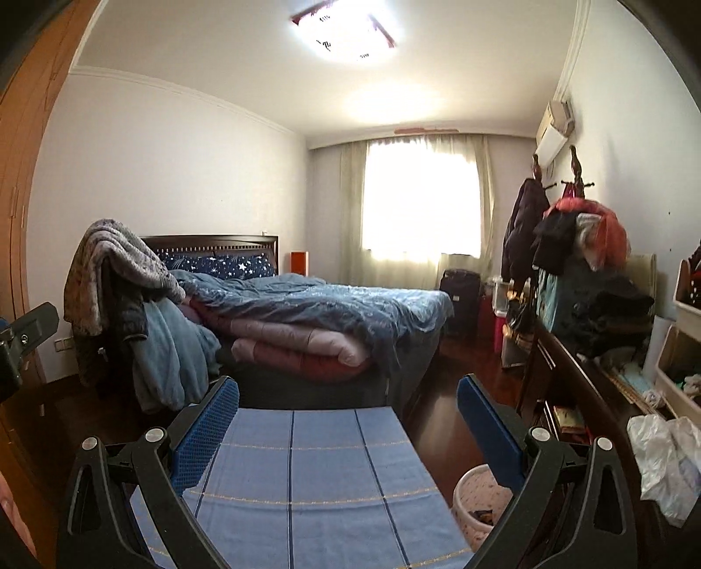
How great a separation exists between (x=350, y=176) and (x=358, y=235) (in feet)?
2.786

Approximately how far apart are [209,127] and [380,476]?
3082mm

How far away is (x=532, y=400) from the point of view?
3.419ft

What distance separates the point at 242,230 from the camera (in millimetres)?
2785

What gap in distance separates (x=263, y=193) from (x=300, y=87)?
4.534 ft

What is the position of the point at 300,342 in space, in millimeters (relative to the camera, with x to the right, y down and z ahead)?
(-146, 135, 847)

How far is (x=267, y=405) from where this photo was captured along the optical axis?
93.3 cm

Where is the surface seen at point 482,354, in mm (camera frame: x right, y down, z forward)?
(1318, 523, 2333)

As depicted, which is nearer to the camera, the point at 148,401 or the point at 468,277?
the point at 148,401

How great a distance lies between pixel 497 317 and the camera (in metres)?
2.306

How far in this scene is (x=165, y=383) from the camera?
2.184ft

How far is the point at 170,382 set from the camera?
0.676m

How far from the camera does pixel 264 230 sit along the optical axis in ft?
10.162

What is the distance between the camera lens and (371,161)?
323.7 centimetres

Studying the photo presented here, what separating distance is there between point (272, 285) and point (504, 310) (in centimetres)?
215.8

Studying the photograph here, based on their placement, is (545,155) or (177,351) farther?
(545,155)

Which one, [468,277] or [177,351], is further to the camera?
[468,277]
